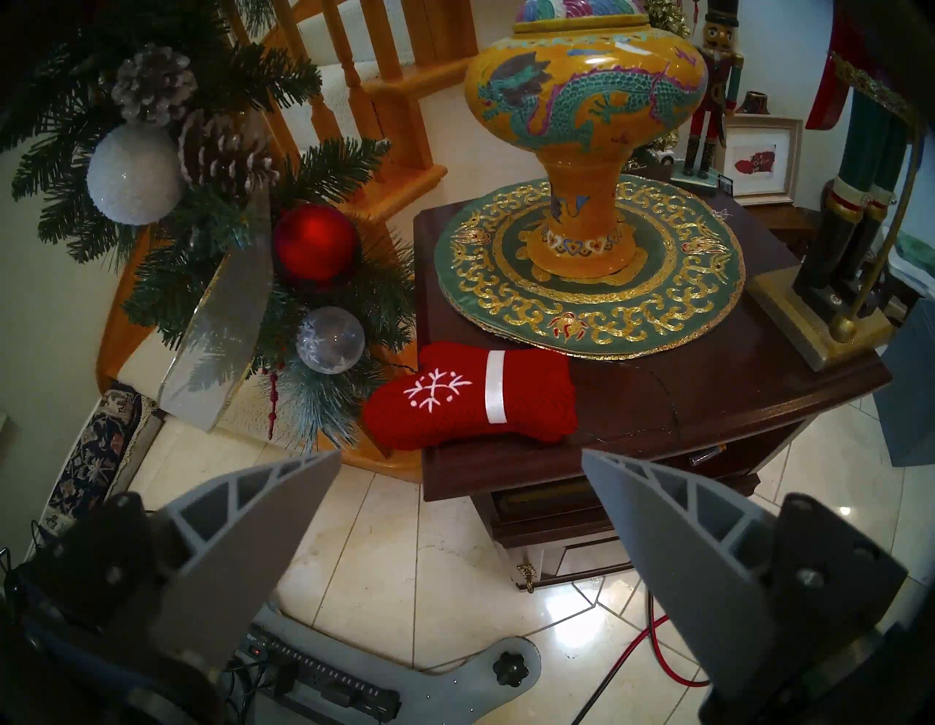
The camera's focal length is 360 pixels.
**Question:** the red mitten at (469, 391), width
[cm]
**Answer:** 5.5cm

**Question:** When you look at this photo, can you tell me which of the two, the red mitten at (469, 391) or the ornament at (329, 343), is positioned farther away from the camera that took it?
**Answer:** That's the ornament.

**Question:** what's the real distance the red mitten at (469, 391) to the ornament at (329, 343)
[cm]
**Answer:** It comes to 24.5cm.

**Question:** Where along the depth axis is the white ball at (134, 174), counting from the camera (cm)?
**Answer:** About 17.1cm from the camera.

